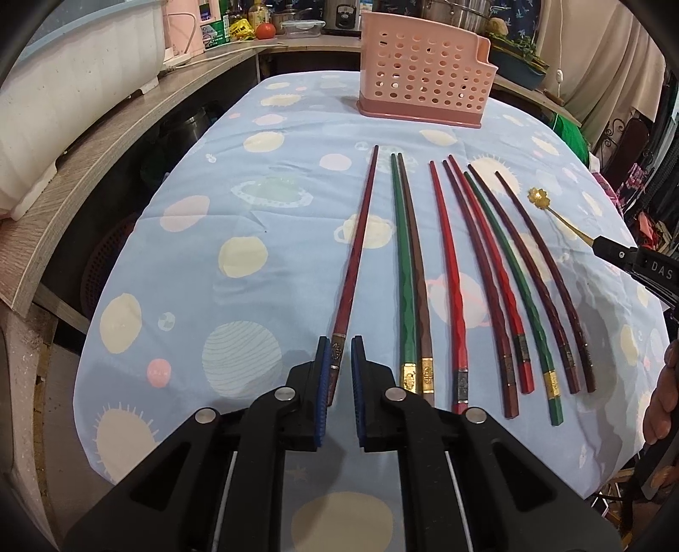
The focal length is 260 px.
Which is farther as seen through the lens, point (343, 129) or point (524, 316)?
point (343, 129)

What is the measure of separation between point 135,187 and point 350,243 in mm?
625

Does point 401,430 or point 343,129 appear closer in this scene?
point 401,430

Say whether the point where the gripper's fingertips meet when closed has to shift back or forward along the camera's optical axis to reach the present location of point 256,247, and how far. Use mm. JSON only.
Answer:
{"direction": "forward", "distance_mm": 45}

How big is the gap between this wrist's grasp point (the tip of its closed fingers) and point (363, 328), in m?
0.022

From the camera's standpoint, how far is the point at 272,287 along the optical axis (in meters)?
0.159

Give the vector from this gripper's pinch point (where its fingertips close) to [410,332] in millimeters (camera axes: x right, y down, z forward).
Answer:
(40, -2, 13)

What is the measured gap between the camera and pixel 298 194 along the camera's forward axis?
8.04 inches

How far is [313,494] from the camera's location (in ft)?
0.318

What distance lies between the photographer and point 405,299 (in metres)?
0.155

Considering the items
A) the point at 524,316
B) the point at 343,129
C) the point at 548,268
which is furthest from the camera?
the point at 343,129

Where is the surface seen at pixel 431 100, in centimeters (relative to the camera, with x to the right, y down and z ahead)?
(12.0, -22.9, 27.2)

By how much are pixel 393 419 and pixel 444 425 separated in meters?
0.016

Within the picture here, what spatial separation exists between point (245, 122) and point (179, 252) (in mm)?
211

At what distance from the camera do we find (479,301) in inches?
6.21

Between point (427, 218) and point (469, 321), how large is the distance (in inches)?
3.46

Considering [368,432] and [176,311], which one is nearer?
[368,432]

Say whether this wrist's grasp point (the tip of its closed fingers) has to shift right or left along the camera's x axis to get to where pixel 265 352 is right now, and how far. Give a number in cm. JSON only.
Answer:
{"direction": "left", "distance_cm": 4.2}

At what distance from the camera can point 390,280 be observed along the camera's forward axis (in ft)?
0.540

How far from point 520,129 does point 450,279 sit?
0.410m

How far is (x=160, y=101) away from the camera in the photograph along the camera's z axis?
210 mm

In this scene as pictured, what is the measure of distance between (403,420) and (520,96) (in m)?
1.037

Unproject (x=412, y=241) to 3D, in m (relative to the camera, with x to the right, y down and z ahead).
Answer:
(0.051, -0.024, 0.179)

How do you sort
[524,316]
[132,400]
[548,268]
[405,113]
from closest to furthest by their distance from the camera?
[132,400], [524,316], [548,268], [405,113]

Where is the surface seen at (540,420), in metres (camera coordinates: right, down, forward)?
(0.129, 0.093, 0.111)

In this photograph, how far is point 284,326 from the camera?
14.7 centimetres

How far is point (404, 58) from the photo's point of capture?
22.4 centimetres
